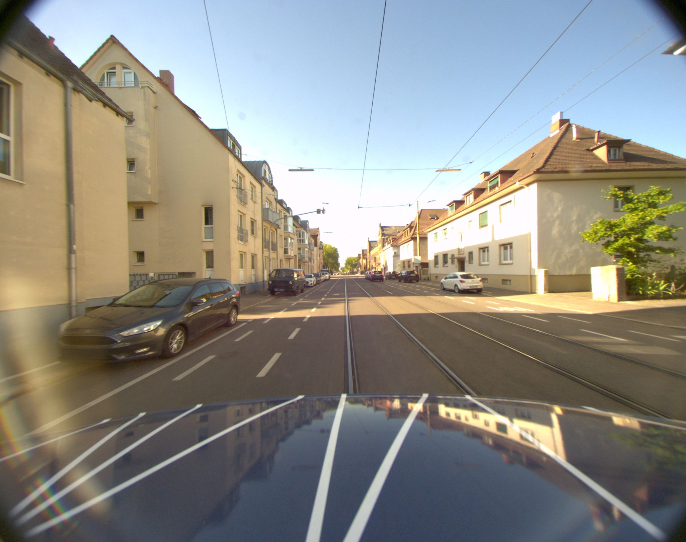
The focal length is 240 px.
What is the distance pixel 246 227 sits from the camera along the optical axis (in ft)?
56.1

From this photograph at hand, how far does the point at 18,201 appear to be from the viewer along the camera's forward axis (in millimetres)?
5160

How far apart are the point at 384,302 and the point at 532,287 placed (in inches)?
374

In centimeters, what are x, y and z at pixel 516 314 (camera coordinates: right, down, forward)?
(667, 158, 932)

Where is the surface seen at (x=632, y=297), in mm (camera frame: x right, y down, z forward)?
(12189, 1020, 10186)

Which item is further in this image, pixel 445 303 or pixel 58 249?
pixel 445 303

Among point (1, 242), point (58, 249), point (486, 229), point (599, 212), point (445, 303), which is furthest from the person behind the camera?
point (486, 229)

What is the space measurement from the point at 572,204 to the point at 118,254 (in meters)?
21.9

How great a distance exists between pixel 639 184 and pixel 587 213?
3456 millimetres

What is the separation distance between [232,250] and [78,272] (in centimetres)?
869

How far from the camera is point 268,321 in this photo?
28.2ft

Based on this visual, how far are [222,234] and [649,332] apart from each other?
1831cm

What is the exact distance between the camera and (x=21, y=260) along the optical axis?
521 cm

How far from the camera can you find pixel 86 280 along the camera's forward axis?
23.2 ft

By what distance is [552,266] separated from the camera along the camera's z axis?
14089mm

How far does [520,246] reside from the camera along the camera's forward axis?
15448mm

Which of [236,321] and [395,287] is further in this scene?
[395,287]

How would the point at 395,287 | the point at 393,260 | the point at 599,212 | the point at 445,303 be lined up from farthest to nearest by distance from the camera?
the point at 393,260 > the point at 395,287 > the point at 599,212 > the point at 445,303

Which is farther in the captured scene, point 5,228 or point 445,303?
point 445,303

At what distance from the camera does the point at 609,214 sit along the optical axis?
45.9ft

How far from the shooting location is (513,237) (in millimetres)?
16177

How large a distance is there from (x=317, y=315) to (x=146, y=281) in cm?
686

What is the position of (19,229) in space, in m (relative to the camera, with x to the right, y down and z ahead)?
(-6.98, -0.96, 5.18)
